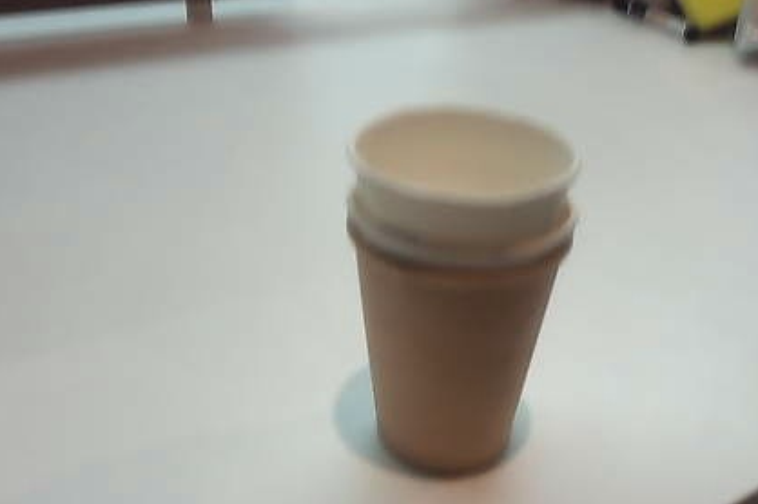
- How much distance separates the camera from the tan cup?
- approximately 0.247 meters
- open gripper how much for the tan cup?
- approximately 0.062 meters
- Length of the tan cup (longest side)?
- approximately 0.131 meters
